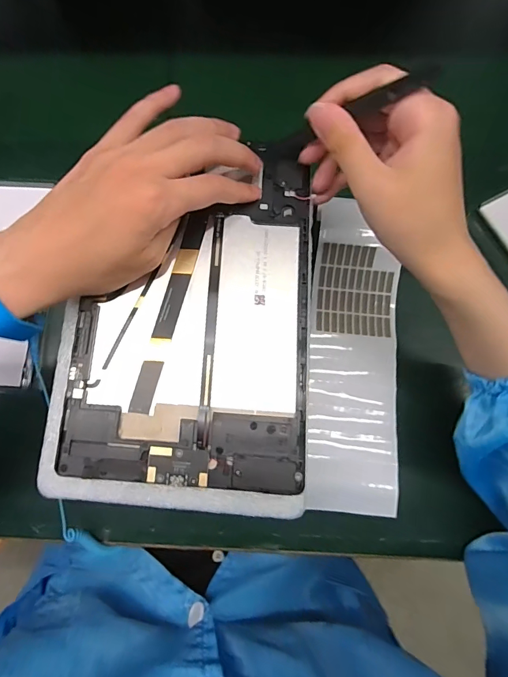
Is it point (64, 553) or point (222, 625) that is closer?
point (222, 625)

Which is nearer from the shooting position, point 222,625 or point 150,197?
point 150,197

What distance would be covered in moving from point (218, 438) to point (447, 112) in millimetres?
224

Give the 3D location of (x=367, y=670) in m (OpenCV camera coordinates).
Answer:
(0.074, 0.224, 0.282)

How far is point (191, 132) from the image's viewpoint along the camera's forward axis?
22.9 centimetres

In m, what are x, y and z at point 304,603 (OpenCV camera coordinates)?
(0.048, 0.273, 0.422)

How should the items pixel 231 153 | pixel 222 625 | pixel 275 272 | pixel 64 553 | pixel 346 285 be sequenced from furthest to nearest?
1. pixel 64 553
2. pixel 346 285
3. pixel 222 625
4. pixel 275 272
5. pixel 231 153

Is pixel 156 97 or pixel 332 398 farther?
pixel 332 398

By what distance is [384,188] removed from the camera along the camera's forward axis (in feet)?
0.791

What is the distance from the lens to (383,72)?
0.765 ft

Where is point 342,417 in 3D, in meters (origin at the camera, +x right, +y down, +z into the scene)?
(0.075, 0.068, 0.358)

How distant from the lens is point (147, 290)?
0.842ft

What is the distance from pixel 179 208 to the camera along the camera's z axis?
0.744ft

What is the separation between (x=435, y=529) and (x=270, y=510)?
0.184 meters

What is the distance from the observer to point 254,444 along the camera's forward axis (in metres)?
0.237

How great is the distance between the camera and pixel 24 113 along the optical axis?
0.634 meters

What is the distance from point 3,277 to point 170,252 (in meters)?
0.104

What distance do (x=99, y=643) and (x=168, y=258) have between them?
28.0cm

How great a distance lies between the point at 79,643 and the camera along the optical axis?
0.888ft

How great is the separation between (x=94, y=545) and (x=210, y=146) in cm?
31.2

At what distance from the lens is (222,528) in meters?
0.334

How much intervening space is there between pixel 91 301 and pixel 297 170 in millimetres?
169

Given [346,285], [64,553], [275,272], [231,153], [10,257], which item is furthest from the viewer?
[64,553]
